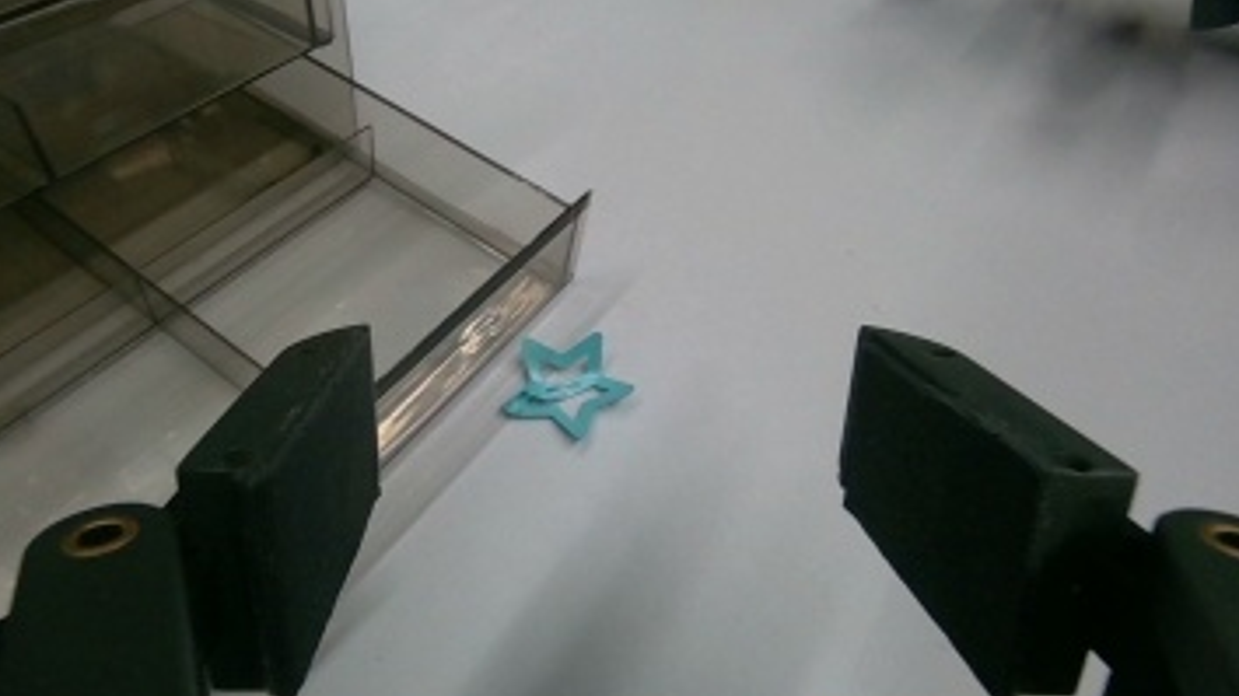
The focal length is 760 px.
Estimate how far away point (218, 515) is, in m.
0.064
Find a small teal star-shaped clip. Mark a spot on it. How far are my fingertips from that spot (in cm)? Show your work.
Where the fingertips would meet: pixel (615, 372), depth ≈ 11.2 cm
Small teal star-shaped clip: pixel (554, 386), depth ≈ 17.4 cm
Forward = object depth − fingertip depth = 17.4 − 11.2 = 6.2 cm
Right of the fingertips ≈ -0.8 cm
Down from the fingertips ≈ 0.7 cm
Total distance = √(forward² + right² + down²) = √(6.2² + (-0.8)² + 0.7²) = 6.3 cm
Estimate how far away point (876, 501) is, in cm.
8.9
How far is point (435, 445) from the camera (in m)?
0.162
